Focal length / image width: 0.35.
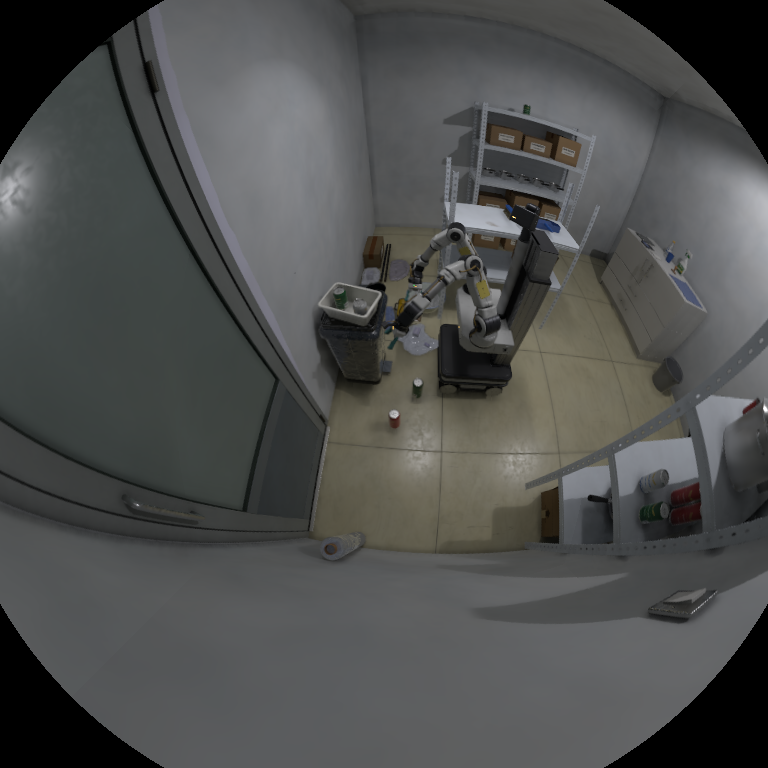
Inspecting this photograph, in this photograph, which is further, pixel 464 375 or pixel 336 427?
pixel 336 427

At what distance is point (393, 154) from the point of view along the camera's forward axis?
2.021 meters

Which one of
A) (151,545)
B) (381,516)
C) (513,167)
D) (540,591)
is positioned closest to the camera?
(151,545)

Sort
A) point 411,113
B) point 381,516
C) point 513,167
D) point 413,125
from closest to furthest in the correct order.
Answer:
point 381,516 < point 411,113 < point 413,125 < point 513,167

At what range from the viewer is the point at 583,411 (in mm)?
1560

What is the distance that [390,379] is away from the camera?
70.34 inches

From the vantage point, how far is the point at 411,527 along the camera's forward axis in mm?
1316

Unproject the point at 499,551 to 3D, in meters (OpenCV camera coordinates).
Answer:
(0.649, 0.942, 1.196)

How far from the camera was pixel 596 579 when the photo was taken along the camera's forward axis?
0.368 meters

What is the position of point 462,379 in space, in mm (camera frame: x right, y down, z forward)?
(458, -26, 1509)

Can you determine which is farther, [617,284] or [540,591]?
[617,284]

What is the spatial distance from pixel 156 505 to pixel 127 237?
550 mm

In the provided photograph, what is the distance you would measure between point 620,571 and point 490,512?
39.06 inches

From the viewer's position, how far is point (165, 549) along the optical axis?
34.2cm

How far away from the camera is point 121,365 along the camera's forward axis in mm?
328

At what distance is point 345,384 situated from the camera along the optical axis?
1.788 m

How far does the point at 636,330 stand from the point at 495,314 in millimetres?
2061

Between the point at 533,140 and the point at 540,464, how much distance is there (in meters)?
2.694

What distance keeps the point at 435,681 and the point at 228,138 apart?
43.85 inches

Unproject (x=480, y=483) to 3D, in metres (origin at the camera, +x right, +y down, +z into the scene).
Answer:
(0.561, 0.578, 1.408)

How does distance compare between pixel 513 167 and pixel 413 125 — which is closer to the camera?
pixel 413 125

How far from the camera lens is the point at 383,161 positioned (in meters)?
2.102

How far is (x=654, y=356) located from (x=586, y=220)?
181.1 cm
